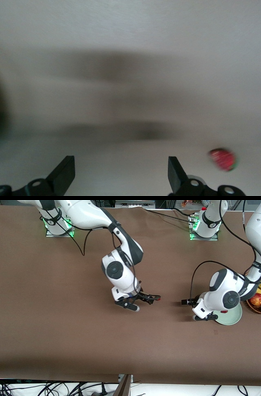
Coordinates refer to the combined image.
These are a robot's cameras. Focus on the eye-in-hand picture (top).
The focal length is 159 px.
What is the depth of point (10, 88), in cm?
17.9
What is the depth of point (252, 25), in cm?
18.1
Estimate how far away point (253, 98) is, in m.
0.217
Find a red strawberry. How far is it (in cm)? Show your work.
Location: (222, 159)
Edge pixels: (216, 165), (231, 150)
Size in pixels = √((231 - 216)² + (165 - 150)²) = 21 px
Physical size ≈ 3.3 cm
Depth = focal length · physical size / size in pixels = 159 · 3.3 / 21 = 25.0 cm
